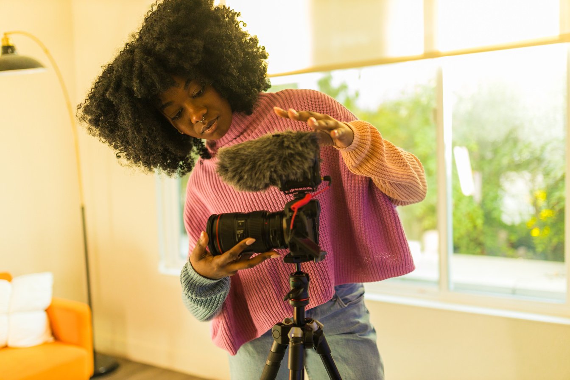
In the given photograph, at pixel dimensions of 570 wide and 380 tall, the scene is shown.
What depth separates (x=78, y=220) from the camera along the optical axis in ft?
10.7

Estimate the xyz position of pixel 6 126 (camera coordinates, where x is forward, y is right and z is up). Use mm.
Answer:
(2797, -1621, 369)

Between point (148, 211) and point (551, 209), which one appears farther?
point (148, 211)

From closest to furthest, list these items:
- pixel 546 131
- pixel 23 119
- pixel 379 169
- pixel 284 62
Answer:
pixel 379 169 → pixel 546 131 → pixel 284 62 → pixel 23 119

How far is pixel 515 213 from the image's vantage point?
2191mm

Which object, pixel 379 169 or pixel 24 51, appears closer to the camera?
pixel 379 169

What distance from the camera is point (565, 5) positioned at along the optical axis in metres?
1.74

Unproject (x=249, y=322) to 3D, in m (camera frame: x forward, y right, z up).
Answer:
(1.37, -0.10, -0.38)

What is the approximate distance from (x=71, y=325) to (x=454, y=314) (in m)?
1.88

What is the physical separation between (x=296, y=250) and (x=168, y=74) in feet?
1.93

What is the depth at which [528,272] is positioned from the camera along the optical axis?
2170mm

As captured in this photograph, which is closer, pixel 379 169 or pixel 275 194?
pixel 379 169

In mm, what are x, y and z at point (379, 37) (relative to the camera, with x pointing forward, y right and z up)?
(2145, 422, 678)

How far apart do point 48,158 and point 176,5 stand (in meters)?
2.14

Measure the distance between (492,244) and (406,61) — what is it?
0.96 m

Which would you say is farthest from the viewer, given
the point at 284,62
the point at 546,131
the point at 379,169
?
the point at 284,62

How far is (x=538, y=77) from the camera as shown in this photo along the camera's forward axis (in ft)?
6.63

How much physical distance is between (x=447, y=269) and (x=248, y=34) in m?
1.43

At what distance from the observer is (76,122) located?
3146 millimetres

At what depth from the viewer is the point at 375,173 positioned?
40.3 inches

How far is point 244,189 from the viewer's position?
3.23 ft

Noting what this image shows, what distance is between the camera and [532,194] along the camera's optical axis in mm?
2117

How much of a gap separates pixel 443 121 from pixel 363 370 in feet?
4.24
